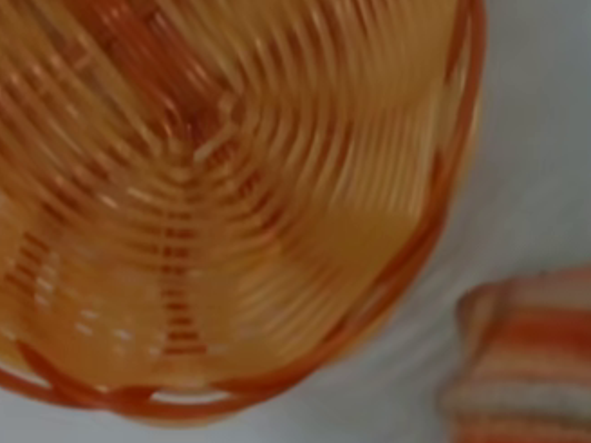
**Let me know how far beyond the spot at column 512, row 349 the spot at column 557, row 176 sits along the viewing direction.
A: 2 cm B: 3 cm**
B

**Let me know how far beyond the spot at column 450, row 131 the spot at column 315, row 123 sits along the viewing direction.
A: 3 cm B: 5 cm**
A

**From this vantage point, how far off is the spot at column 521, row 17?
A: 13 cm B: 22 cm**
B

